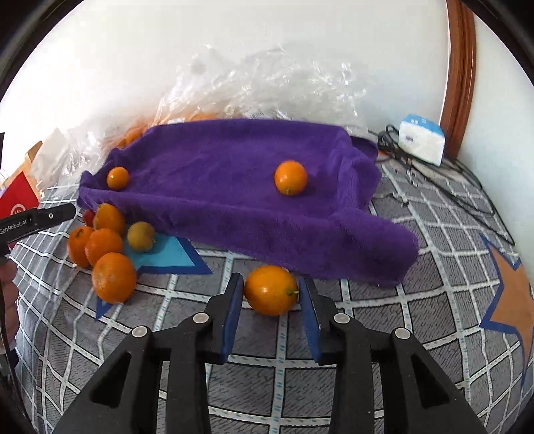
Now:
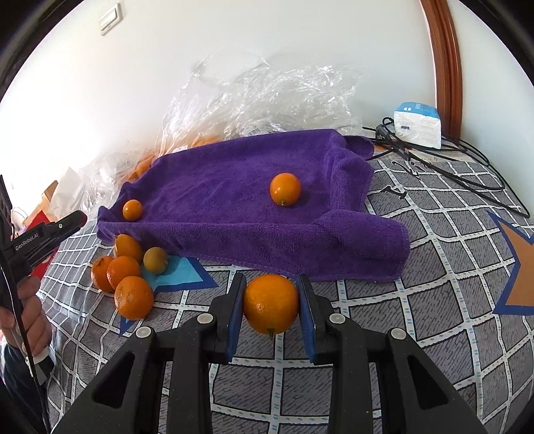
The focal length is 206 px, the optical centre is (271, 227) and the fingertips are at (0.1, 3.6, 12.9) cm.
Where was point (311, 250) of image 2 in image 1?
[320, 245]
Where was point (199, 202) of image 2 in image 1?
[194, 179]
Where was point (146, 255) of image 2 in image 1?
[131, 229]
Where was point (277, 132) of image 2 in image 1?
[282, 119]
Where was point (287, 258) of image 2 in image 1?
[293, 251]
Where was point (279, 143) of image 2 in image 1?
[284, 131]
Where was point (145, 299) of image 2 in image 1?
[127, 280]
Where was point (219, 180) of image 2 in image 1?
[216, 159]
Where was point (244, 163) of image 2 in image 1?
[245, 145]
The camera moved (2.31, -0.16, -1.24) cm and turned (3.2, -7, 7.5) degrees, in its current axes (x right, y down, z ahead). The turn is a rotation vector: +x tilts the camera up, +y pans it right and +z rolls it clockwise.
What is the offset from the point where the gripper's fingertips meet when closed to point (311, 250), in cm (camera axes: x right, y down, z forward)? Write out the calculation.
Match in image 1: (320, 245)
Lens distortion: small
Without the rotation = (320, 245) rotated by (-3.2, 7, -7.5) degrees = (351, 249)
Disparity in x = 351 − 311 = 40 px
Pixels from centre = 351 − 271 = 80 px
Depth = (focal length × move right − pixels from centre × move ahead) ÷ disparity = (206 × 2.31 − 80 × (-1.24)) ÷ 40 = (475.86 − (-99.2)) ÷ 40 = 575.06 ÷ 40 = 14.4 cm
Right of the camera = (x − centre x) × depth ÷ focal length = (311 − 271) × 14.4 ÷ 206 = 2.8 cm
Down from the camera = (y − centre y) × depth ÷ focal length = (250 − 227) × 14.4 ÷ 206 = 1.6 cm
From the fingertips = (right, down, depth) − fingertips = (2.8, 1.6, 14.4) − (0.1, 3.6, 12.9) = (2.7, -2.0, 1.5) cm
Is that point where the fingertips would close? no
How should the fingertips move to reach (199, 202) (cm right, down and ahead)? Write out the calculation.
Match in image 1: (194, 179)
Lens distortion: too large to triangulate
Estimated depth ≈ 25.3 cm
Right of the camera ≈ -9.3 cm
Down from the camera ≈ -3.2 cm
From the fingertips = (right, down, depth) − fingertips = (-9.3, -3.2, 25.3) − (0.1, 3.6, 12.9) = (-9.4, -6.8, 12.4) cm
Is that point where the fingertips would close? no
